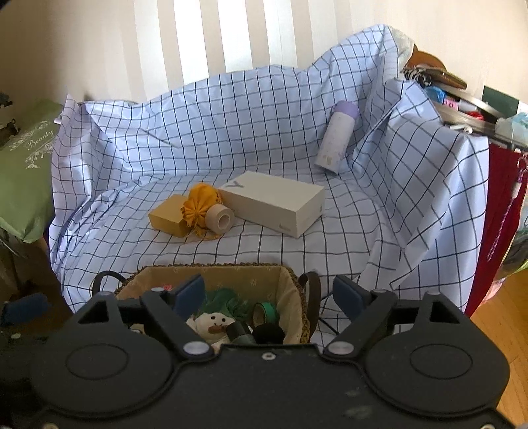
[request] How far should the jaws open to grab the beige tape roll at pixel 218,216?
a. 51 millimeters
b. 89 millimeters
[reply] a
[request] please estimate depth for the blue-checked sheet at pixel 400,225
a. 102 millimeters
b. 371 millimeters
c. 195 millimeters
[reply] b
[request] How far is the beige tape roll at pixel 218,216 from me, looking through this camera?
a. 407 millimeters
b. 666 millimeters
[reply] a
